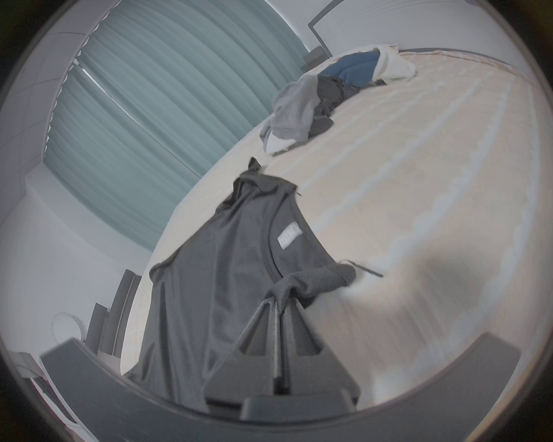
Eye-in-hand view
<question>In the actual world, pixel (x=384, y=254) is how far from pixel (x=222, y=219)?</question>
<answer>Around 280 mm.</answer>
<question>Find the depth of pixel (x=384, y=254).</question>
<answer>The depth is 102 mm.</answer>
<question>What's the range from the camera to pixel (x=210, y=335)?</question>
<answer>148 mm or so.</answer>
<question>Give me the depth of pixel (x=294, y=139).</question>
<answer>Its depth is about 288 mm.</answer>
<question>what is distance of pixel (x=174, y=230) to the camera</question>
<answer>About 673 mm from the camera.</answer>
